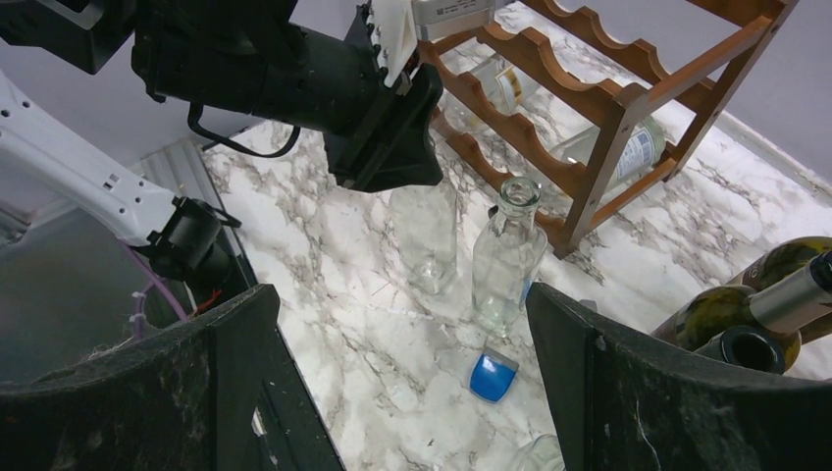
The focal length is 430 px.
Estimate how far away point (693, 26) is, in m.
0.65
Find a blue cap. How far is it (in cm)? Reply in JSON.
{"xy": [494, 368], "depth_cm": 47.6}
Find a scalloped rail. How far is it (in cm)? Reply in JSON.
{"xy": [637, 54], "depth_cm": 53.8}
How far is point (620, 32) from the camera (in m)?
0.76
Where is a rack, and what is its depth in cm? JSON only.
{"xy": [613, 105], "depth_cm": 34.0}
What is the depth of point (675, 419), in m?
0.07
